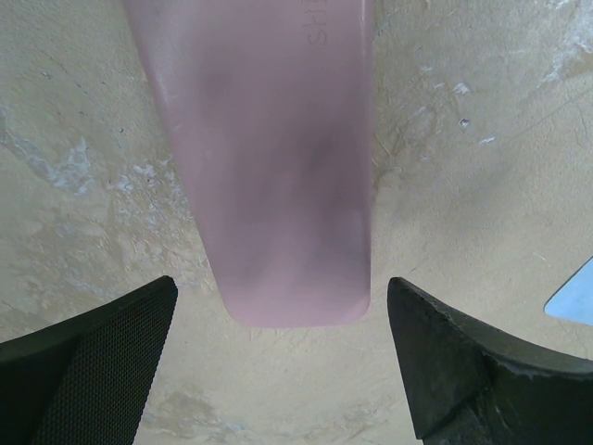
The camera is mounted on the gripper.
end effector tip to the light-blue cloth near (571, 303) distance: 17 cm
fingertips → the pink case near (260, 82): 8 cm
